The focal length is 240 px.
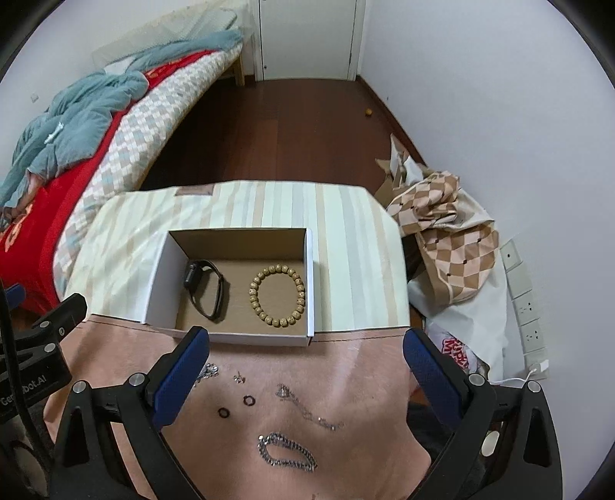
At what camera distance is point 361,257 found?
1.043 feet

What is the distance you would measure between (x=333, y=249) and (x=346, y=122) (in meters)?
1.314

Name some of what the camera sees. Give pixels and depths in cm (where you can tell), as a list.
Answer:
- thin chain [325, 424]
- open cardboard box [309, 269]: 23.3 cm
- wooden bead bracelet [277, 295]
- silver chain bracelet [286, 452]
- black wristband [205, 287]: 29.1 cm

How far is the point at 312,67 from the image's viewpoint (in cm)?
161.1

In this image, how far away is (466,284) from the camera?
533 mm

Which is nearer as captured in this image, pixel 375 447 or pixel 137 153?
pixel 375 447

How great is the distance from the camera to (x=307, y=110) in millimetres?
1359

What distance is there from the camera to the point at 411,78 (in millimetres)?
907

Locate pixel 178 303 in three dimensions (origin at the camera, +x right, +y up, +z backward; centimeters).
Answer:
(-16.7, -5.5, -27.5)

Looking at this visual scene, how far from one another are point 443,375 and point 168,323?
28.4 centimetres

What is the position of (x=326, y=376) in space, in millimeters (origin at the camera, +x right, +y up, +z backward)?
(24, -132, -247)

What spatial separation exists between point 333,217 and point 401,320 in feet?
0.581

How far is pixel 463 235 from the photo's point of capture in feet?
1.937

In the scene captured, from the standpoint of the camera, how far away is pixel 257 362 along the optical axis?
253 millimetres

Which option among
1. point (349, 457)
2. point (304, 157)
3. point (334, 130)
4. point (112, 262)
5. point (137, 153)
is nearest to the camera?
point (349, 457)

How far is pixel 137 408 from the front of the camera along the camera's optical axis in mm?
47

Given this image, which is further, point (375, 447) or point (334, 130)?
point (334, 130)

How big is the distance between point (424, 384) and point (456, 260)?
2.114ft
